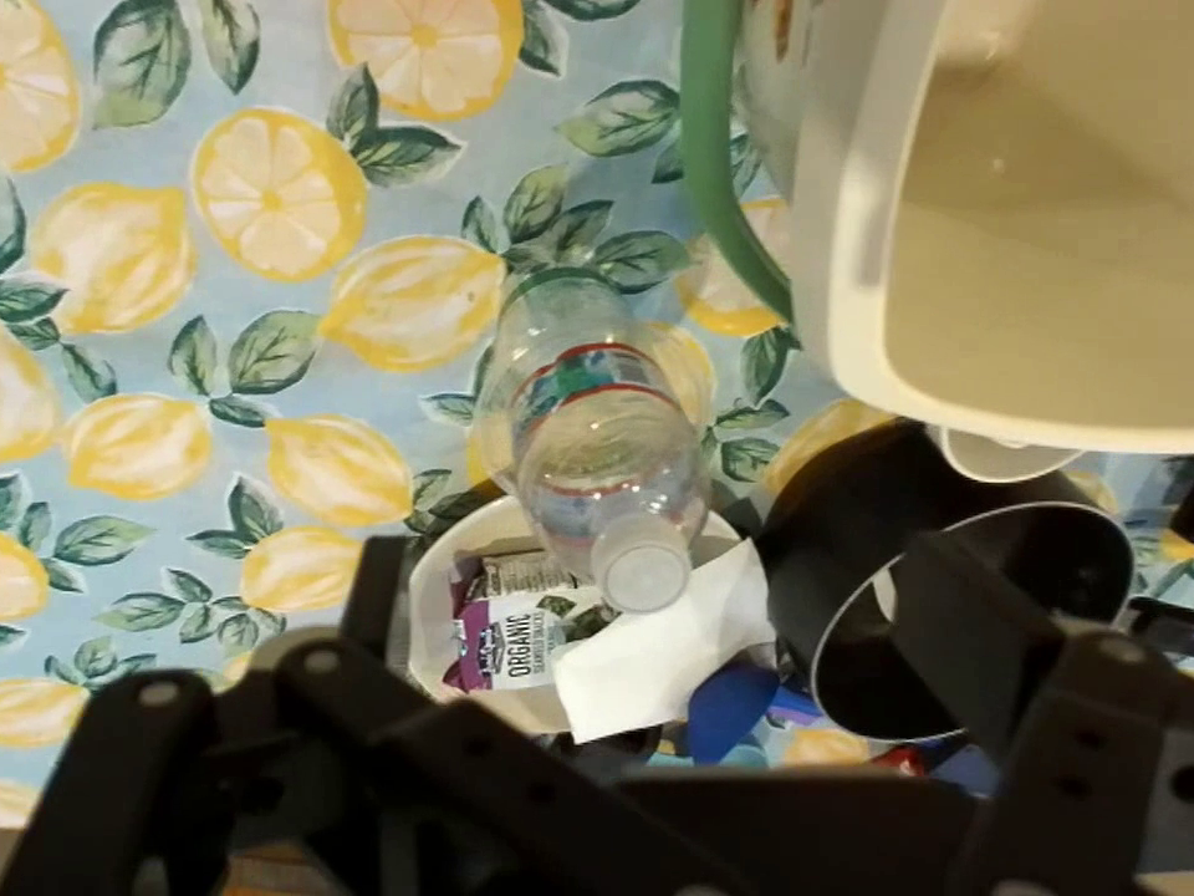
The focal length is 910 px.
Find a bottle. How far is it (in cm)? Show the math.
Pixel: (588, 446)
Edge pixels: (507, 488), (675, 401)
Size in the image = √((675 − 507)² + (488 − 401)²) = 189 px
Real size ≈ 6.5 cm
Depth = focal length × real size / size in the image = 910 × 6.5 / 189 = 31.3 cm
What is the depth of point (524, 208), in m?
0.42
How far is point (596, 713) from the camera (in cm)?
56.3
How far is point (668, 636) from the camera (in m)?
0.54
